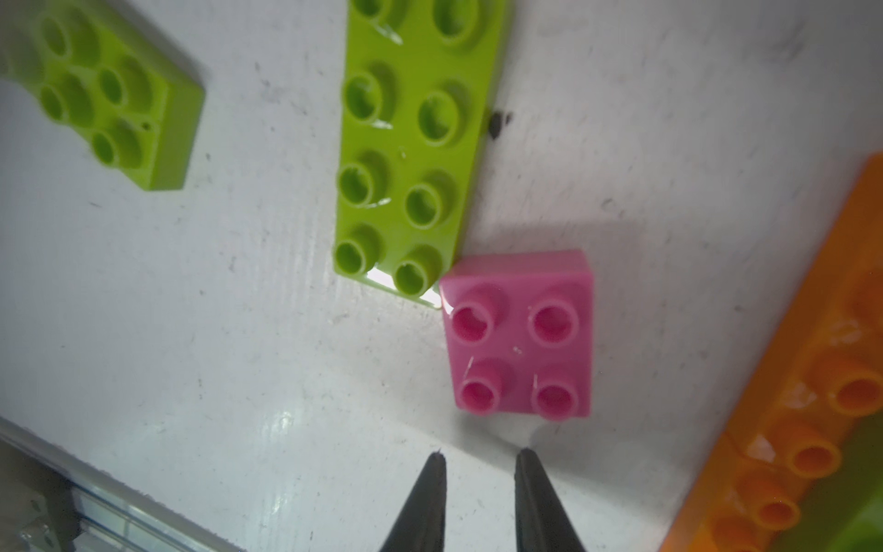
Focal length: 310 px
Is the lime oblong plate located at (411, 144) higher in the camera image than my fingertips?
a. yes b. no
a
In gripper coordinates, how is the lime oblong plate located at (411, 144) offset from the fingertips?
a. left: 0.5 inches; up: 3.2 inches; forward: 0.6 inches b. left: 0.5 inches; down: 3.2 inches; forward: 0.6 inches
a
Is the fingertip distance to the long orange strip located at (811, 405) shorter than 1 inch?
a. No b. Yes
a
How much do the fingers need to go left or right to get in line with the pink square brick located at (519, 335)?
right: 0.5 inches
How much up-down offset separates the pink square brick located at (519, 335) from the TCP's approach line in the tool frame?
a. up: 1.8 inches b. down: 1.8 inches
a
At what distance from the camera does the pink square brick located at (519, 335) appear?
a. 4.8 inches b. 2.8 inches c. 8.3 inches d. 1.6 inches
b
